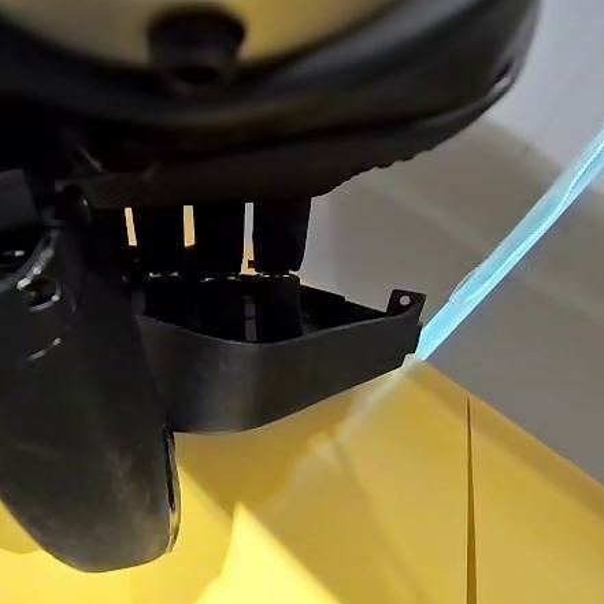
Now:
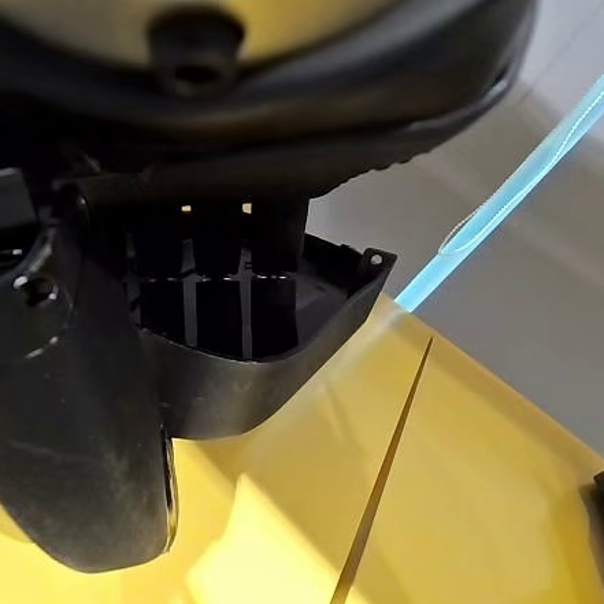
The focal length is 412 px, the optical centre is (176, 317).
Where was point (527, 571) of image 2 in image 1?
out of view
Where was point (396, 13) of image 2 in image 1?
on the gripper
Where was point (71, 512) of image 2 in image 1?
on the gripper
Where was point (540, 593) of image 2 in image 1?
out of view
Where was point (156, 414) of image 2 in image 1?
on the gripper
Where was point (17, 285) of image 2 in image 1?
on the gripper
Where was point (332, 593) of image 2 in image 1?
out of view
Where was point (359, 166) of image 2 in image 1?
on the gripper
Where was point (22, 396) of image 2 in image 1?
on the gripper
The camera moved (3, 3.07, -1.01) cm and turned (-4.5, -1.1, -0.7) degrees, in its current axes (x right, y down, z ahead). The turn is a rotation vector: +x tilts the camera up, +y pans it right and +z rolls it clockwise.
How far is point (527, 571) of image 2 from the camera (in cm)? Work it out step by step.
Same point in image 1: out of view, so can't triangulate
Estimated depth ≈ 20.9 cm
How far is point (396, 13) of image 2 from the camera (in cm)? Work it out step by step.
Same point in image 1: it moves with the camera, so can't triangulate
Estimated depth ≈ 4.3 cm
